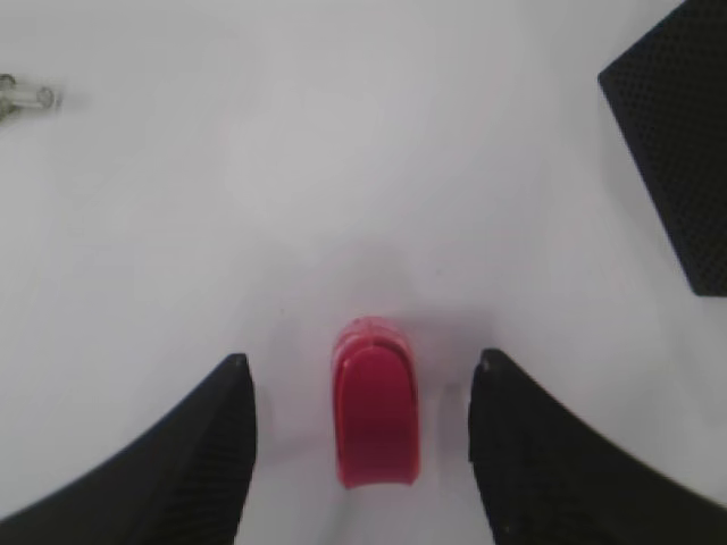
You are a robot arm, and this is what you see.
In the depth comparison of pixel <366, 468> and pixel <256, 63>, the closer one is pixel <366, 468>.
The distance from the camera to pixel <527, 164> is 16.6 centimeters.
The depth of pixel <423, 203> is 16.4 centimeters.
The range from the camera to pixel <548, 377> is 16.1 centimeters.
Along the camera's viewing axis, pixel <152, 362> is 15.8 centimeters out.
